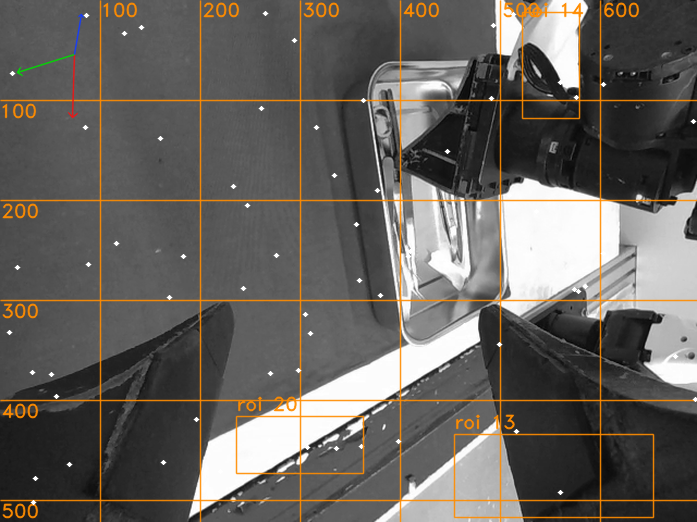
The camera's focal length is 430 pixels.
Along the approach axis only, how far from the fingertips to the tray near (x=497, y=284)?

7.6 inches

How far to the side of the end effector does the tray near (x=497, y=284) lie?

5.9 inches to the right

